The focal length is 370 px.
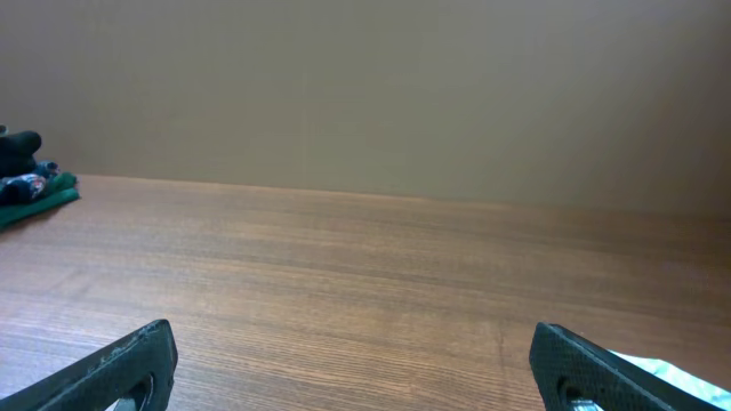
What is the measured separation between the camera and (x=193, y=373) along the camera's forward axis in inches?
12.15

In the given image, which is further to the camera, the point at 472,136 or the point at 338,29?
the point at 472,136

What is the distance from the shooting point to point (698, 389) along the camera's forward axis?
0.910ft

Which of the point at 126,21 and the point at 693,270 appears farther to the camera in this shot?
the point at 126,21

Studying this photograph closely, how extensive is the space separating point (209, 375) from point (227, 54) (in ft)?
1.547

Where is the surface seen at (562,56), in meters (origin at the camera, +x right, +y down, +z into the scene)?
(0.272, -0.201, 0.498)

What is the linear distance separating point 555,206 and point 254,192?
1.653ft

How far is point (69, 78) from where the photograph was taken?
2.121 feet

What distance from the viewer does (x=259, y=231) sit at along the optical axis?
525 mm

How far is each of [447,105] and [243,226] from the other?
1.147 feet

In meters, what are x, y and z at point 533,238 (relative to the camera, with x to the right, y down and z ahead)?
(0.236, 0.046, 0.505)

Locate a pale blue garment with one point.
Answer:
(674, 375)

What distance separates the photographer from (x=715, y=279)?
42.2 centimetres

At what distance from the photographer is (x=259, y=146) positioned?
2.097ft

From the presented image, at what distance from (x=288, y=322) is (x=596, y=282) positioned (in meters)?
0.344

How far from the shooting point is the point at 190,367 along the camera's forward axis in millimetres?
315

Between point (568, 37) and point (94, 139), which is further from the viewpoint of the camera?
point (94, 139)

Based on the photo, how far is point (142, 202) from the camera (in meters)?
0.613
